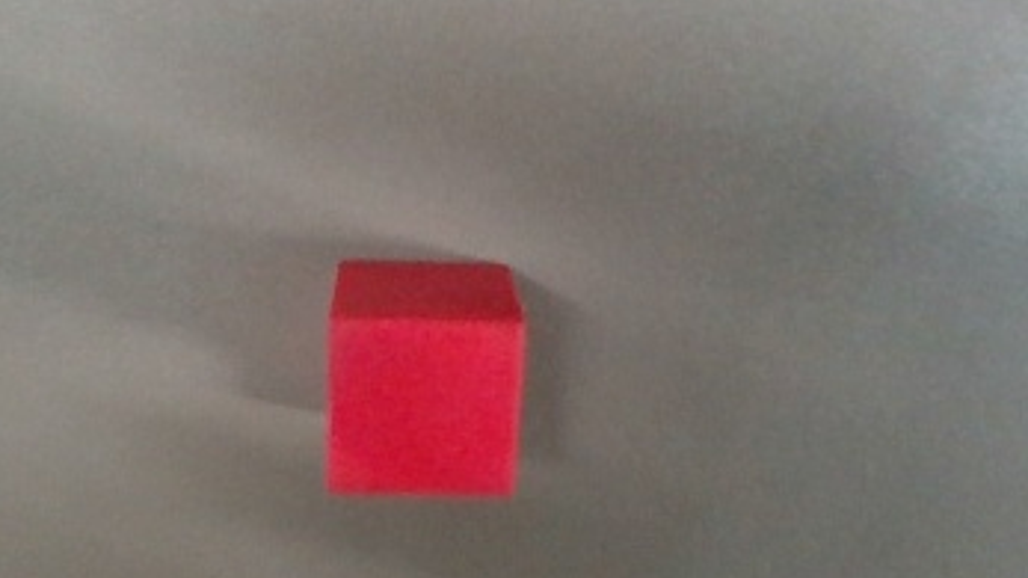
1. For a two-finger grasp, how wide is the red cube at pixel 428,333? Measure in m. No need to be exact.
0.03 m, roughly.
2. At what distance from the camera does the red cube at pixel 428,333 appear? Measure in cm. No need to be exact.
19 cm or so.
